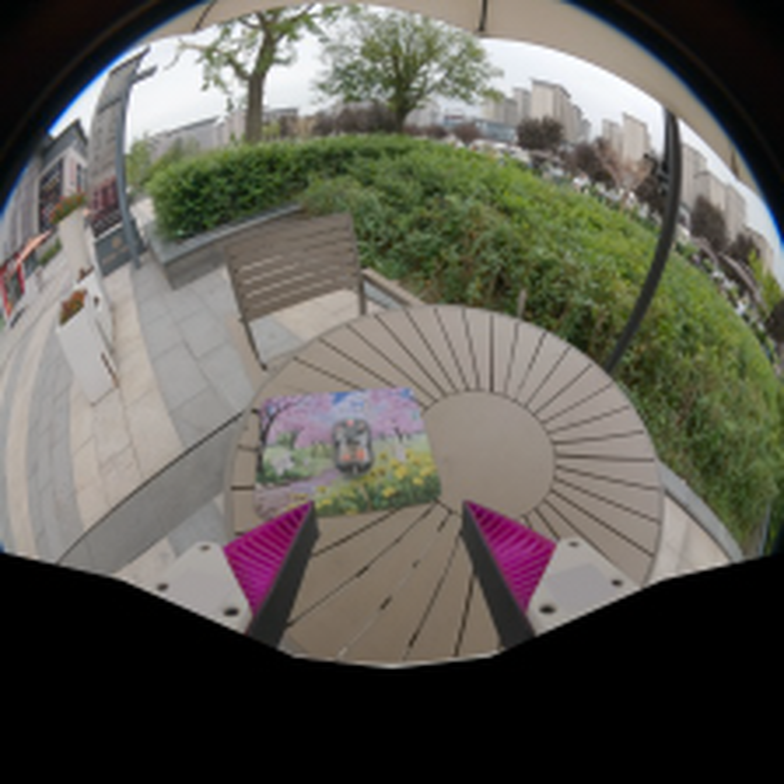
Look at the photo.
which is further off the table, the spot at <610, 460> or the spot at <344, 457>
the spot at <344, 457>
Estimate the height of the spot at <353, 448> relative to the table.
25 millimeters
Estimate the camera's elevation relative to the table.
409 millimeters
